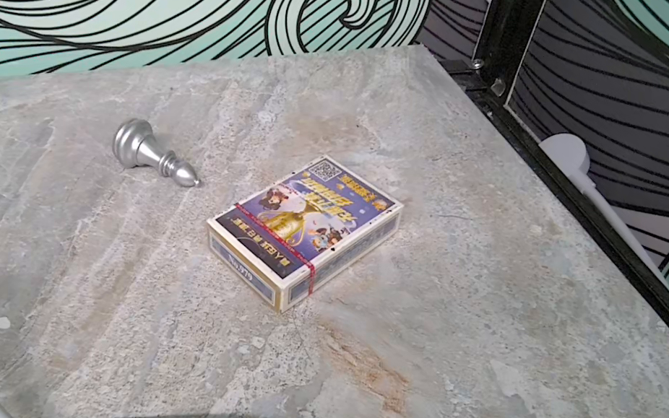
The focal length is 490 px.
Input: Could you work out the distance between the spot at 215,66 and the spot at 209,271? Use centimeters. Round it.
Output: 23 cm
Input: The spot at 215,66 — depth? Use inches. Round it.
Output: 17 in
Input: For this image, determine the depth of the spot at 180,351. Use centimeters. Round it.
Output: 21 cm
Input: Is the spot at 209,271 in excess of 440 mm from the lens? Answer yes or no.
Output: No
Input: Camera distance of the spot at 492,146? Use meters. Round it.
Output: 0.37 m
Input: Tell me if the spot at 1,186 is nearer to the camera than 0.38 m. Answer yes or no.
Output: Yes
